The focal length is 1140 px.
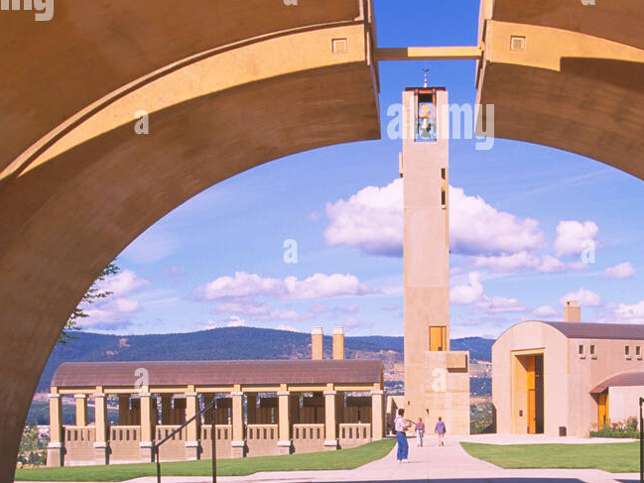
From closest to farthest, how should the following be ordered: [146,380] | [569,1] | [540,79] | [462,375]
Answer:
1. [569,1]
2. [540,79]
3. [146,380]
4. [462,375]

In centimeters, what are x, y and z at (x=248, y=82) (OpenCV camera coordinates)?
(-97, -211, 1517)

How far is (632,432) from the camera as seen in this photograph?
52.3 metres

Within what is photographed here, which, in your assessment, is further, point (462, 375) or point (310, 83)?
point (462, 375)

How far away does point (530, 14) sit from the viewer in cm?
1244

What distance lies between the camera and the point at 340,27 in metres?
15.0

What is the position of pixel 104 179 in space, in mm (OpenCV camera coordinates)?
(-3039, -891, 16381)

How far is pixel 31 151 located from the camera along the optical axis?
14.9 meters

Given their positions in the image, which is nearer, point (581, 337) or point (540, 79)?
point (540, 79)

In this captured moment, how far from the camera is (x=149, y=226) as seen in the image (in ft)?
63.4

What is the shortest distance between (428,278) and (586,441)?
11.7 metres

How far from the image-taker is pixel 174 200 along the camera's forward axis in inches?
751

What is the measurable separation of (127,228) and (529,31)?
24.5 feet

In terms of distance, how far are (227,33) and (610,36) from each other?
4.33 metres

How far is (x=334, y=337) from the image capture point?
6404cm

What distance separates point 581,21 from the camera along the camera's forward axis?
12.4 metres

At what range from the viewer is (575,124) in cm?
1681

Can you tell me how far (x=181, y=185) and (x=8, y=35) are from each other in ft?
27.0

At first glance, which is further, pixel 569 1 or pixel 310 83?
pixel 310 83

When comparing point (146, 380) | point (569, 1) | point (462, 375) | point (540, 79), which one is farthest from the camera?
point (462, 375)

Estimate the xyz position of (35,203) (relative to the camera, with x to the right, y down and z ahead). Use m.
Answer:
(-3.66, -0.50, 15.05)

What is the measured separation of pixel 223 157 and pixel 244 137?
80cm

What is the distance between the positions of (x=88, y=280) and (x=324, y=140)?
4.41 m
